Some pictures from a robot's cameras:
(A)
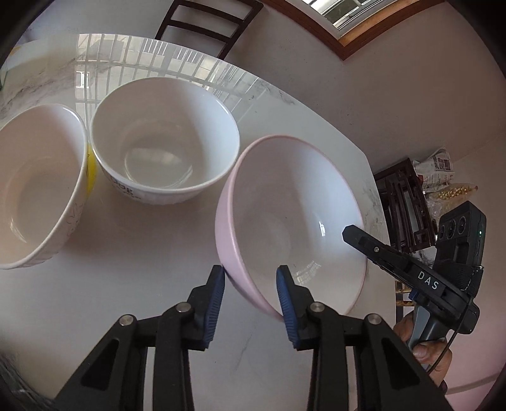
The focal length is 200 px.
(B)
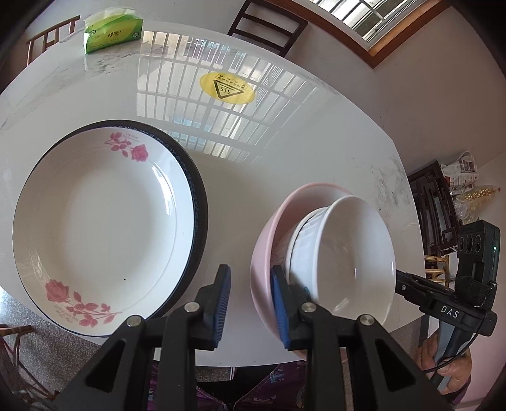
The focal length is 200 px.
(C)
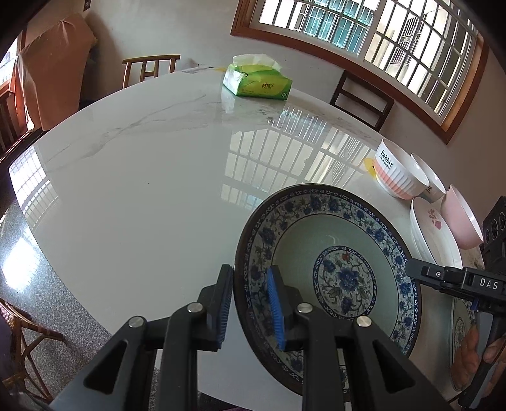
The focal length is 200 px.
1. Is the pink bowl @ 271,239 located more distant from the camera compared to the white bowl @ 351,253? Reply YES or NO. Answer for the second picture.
NO
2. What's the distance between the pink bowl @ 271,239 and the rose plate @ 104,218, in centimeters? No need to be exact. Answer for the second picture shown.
Straight line: 14 cm.
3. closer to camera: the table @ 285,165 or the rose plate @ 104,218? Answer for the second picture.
Should be the rose plate.
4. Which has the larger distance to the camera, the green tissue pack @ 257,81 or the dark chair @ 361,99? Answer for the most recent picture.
The dark chair sits farther back.
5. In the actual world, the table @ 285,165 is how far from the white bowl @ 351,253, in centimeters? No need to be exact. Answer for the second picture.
Around 15 cm.
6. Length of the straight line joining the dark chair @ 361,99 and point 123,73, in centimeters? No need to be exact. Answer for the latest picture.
It comes to 187 cm.
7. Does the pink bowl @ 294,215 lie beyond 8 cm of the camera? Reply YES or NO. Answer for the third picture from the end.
YES
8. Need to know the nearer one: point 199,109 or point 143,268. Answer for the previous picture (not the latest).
Looks like point 143,268.
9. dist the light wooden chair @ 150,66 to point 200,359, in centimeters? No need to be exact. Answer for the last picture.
Approximately 156 cm.
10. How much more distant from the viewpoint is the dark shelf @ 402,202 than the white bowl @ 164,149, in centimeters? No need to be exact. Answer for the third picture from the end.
Depth difference is 161 cm.
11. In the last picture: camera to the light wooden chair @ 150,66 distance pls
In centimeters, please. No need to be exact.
It's 98 cm away.
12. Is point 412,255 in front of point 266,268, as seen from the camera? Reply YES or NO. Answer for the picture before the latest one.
NO
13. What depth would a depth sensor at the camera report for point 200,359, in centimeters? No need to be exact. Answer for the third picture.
Around 9 cm.
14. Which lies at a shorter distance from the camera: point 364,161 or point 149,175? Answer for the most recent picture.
Point 149,175 is nearer.
